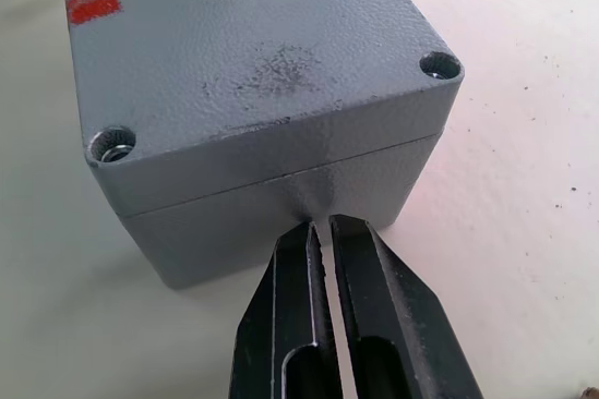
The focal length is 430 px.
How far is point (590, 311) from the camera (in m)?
0.112
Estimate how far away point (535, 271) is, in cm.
11.6
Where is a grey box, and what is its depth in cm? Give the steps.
Position in the image: (264, 92)
Opposite edges: (82, 123), (461, 77)
Size in the image = √((461 − 82)² + (123 − 77)²) = 382 px
True size ≈ 6.5 cm
Distance = focal length × true size ÷ size in the image = 430 × 6.5 ÷ 382 = 7.3 cm
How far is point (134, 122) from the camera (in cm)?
6.8
